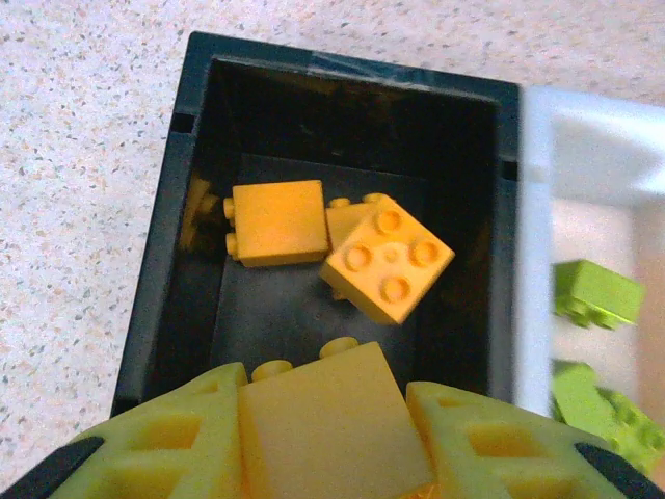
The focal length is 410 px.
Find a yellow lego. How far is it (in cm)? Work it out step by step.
Pixel: (277, 218)
Edges: (235, 227), (324, 220)
Span in the image = sqrt((324 - 235)^2 + (227 - 220)^2) = 89 px
Physical span: about 3.8 cm
Depth = focal length * physical span / span in the image = 410 * 3.8 / 89 = 17.5 cm
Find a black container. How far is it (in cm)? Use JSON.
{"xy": [266, 113], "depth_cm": 16.7}
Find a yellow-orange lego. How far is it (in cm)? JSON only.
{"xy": [328, 431], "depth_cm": 7.1}
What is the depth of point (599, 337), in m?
0.21
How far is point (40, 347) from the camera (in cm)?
18.7
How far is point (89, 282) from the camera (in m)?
0.20
